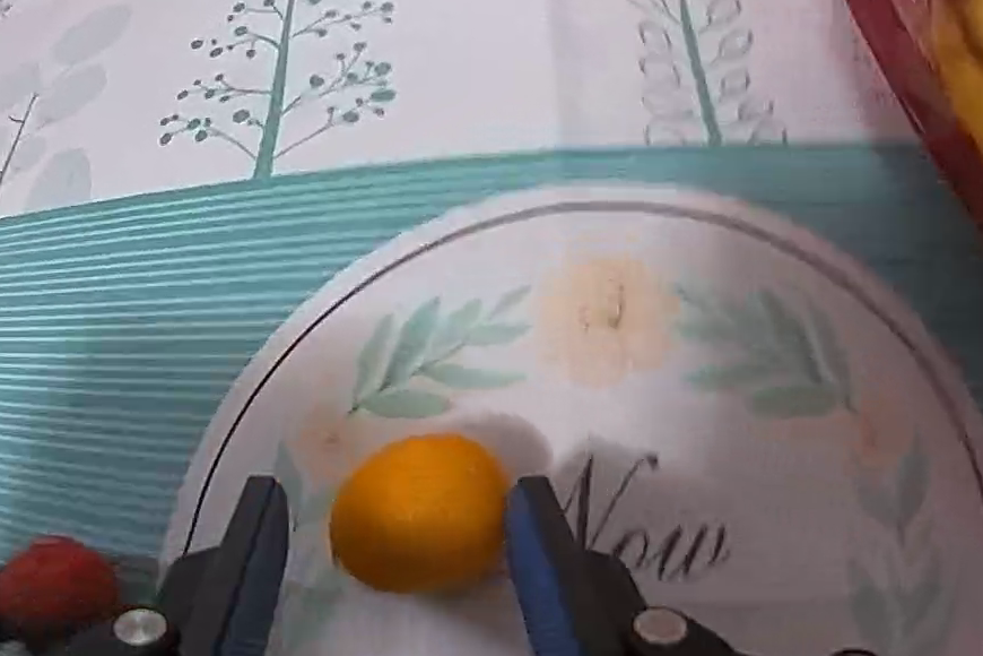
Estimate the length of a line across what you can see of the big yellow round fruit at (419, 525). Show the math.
Real span: about 3.0 cm
Opposite edges: (419, 436), (419, 592)
Span in the image = 592 - 436 = 156 px
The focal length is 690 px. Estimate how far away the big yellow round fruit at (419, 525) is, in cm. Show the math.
Distance from the camera = focal length * real span / span in the image = 690 * 3.0 / 156 = 13.3 cm
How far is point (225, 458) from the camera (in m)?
0.168
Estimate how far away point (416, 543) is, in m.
0.122
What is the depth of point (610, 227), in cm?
16.2
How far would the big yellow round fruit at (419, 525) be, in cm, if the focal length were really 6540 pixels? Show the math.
Distance from the camera = focal length * real span / span in the image = 6540 * 3.0 / 156 = 125.8 cm
